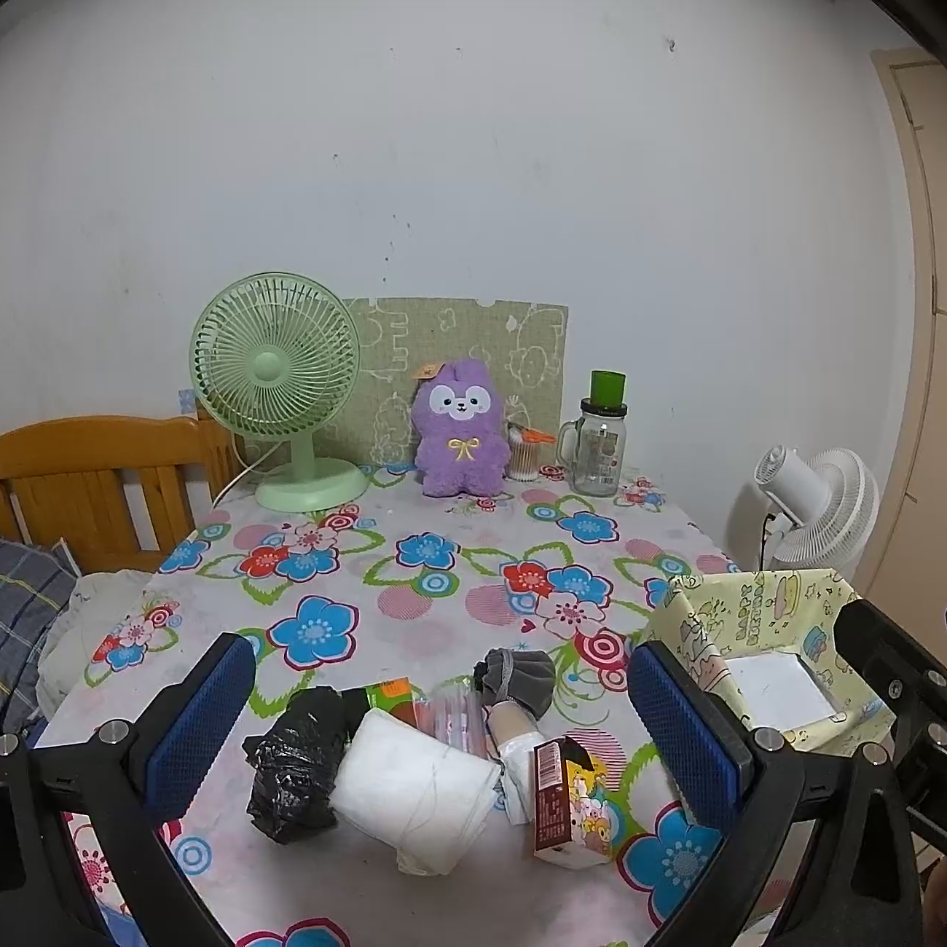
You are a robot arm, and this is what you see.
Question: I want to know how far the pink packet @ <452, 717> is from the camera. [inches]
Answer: 11.3 in.

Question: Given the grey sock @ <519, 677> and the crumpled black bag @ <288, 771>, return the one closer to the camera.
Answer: The crumpled black bag.

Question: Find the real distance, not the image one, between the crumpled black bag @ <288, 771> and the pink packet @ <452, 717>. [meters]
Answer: 0.122 m.

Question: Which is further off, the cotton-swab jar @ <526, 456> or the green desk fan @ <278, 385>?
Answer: The cotton-swab jar.

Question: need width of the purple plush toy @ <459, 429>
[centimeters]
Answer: 12.9 cm.

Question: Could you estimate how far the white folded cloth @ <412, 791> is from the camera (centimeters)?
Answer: 20.4 cm.

